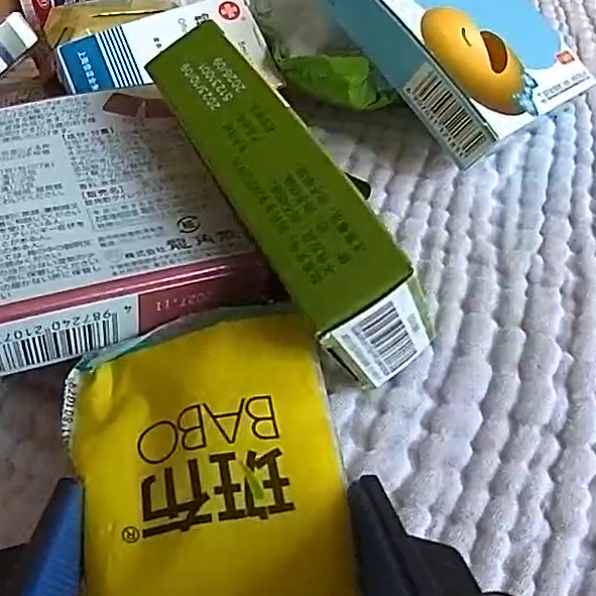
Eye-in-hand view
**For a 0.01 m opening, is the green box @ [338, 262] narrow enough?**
no

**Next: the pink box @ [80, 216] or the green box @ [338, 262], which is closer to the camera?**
the green box

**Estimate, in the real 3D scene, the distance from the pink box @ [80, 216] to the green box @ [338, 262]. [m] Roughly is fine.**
approx. 0.06 m

